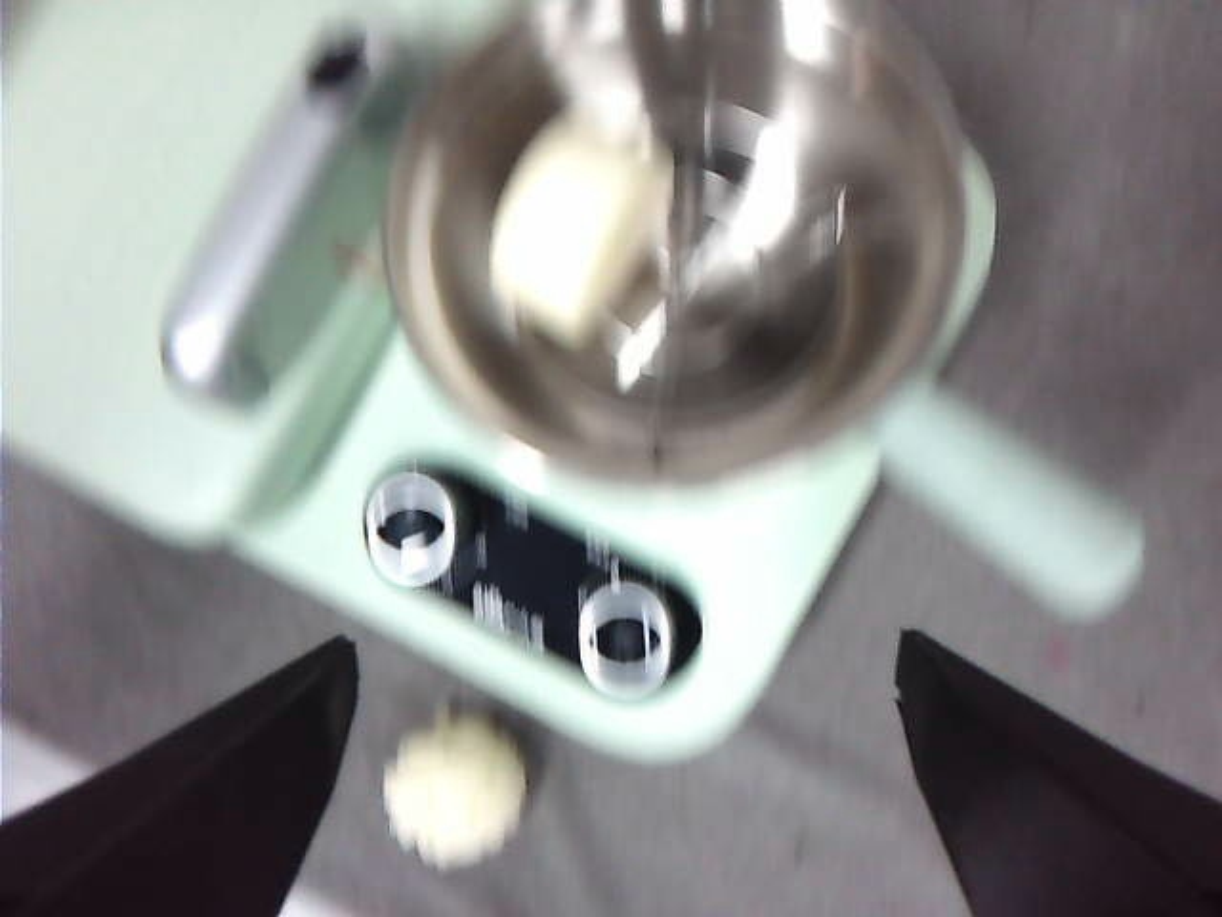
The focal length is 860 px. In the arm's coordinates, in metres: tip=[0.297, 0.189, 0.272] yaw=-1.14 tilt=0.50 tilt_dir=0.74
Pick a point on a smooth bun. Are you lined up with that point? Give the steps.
Smooth bun: pixel (575, 218)
Where the gripper would land: (710, 591)
Error right in the picture ≈ -0.033 m
Error up in the picture ≈ 0.107 m
Picture right, in the arm's axes = (cos(yaw), sin(yaw)) = (cos(-1.14), sin(-1.14)) = (0.418, -0.909)
Picture up, in the arm's axes = (-sin(yaw), cos(yaw)) = (0.909, 0.418)
Move = error right × picture right + error up × picture up = -0.033 × (0.418, -0.909) + 0.107 × (0.909, 0.418) = (0.083, 0.075) m
New position = tip + move = (0.297, 0.189) + (0.083, 0.075) = (0.380, 0.264) m
Length of the move = √(0.083² + 0.075²) = 0.112 m
Lined up (within 0.02 m)? 0.112 ≥ 0.02, so no
